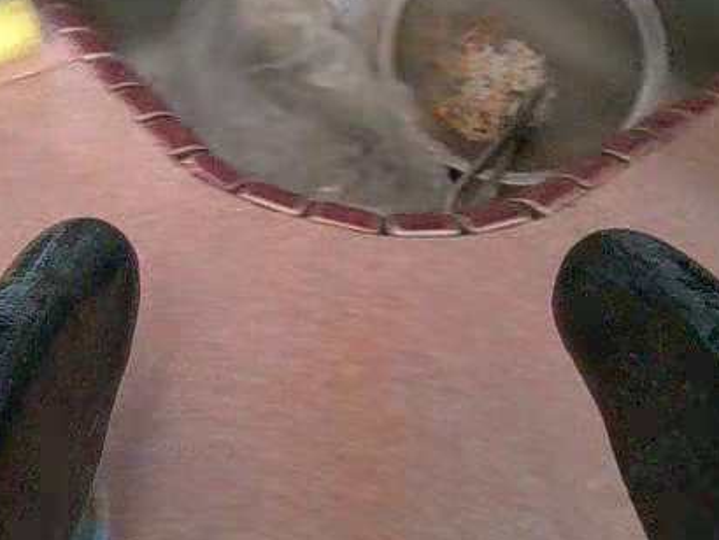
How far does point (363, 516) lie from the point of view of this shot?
about 0.139 m
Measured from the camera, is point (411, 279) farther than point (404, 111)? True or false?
false
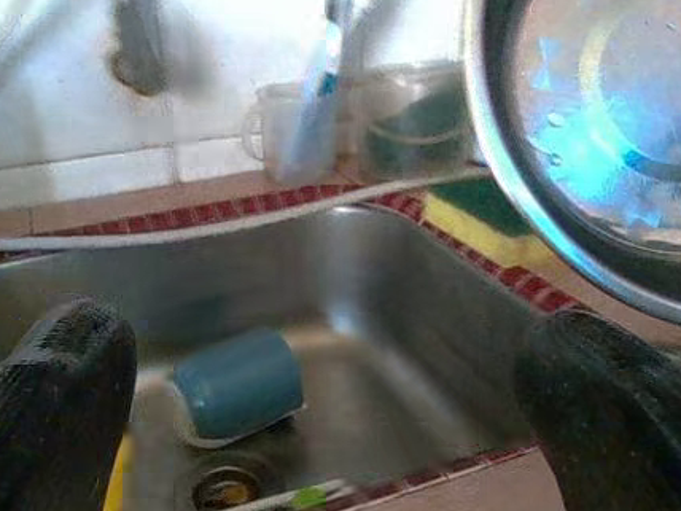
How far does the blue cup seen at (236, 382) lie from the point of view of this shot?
about 0.474 m
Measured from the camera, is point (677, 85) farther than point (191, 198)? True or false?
false
